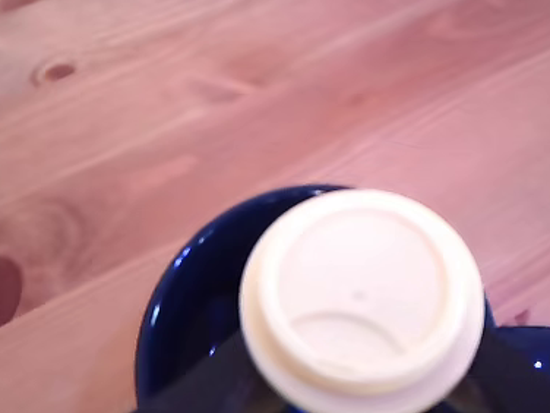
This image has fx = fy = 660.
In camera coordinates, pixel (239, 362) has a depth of ten centimetres.
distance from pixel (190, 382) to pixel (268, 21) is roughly twenty-four centimetres
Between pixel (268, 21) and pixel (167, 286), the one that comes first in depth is pixel (167, 286).
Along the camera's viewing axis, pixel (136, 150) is twenty-eight centimetres out.
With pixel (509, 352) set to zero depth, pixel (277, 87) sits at nineteen centimetres.
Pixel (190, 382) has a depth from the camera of ten centimetres.
